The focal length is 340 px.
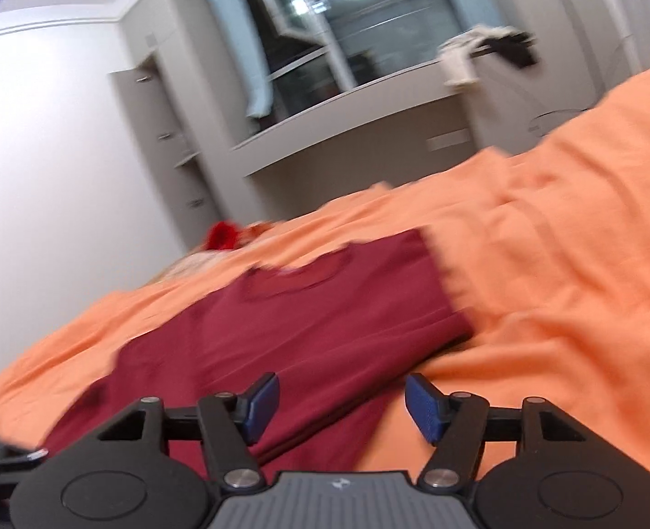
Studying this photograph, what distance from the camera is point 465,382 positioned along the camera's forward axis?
17.8 cm

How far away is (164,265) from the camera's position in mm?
2128

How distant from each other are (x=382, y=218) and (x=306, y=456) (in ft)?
1.49

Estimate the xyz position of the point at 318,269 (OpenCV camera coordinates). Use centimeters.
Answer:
(-0.8, 0.6, 45.5)

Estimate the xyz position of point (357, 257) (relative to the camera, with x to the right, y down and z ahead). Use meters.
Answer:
(0.040, -0.009, 0.414)

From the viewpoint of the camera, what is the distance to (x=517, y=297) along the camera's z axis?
0.23 meters

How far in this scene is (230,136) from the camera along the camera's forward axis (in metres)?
2.06

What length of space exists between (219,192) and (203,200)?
32.5 centimetres

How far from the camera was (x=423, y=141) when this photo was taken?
2.12 metres

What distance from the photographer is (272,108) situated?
2189mm

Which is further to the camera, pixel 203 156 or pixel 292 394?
pixel 203 156

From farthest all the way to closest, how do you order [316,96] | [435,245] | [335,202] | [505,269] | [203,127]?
1. [316,96]
2. [203,127]
3. [335,202]
4. [435,245]
5. [505,269]

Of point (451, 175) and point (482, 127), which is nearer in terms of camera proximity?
point (451, 175)

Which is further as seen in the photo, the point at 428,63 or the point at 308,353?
the point at 428,63

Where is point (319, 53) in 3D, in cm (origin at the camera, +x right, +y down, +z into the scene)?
(-6.1, -161.7, 222.8)

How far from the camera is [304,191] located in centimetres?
257.0

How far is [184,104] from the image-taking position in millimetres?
2026

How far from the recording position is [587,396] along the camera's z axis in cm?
11.5

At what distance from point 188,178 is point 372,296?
2.44 metres

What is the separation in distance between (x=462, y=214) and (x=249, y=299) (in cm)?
30.2

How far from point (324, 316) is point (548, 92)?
67.32 inches

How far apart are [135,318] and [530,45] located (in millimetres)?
1949

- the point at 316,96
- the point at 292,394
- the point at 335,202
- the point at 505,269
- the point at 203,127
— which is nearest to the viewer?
the point at 292,394
